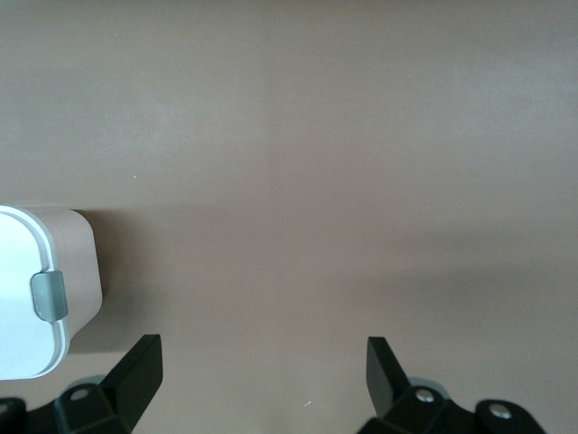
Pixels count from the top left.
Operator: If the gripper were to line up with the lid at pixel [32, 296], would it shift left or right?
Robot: Left
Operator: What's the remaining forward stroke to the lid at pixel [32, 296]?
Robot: Approx. 10.7 inches
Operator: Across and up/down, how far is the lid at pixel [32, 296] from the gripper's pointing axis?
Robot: Left 12.4 inches / down 2.8 inches
